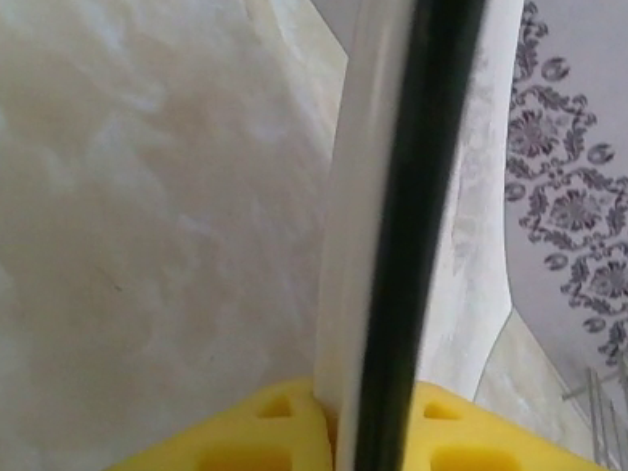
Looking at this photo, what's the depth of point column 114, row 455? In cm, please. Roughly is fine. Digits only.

17

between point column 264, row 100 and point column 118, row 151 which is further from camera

point column 264, row 100

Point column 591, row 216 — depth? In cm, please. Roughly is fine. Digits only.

38

